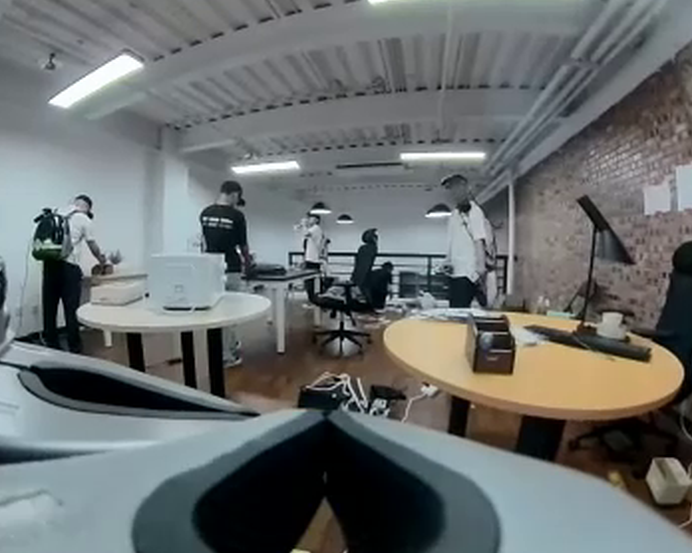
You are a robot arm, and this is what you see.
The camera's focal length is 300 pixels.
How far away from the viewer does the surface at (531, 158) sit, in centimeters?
around 423.9 centimeters
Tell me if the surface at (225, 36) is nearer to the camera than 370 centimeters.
yes
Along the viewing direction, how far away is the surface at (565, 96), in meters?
around 2.439 meters
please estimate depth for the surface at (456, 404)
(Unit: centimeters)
around 118.9 centimeters
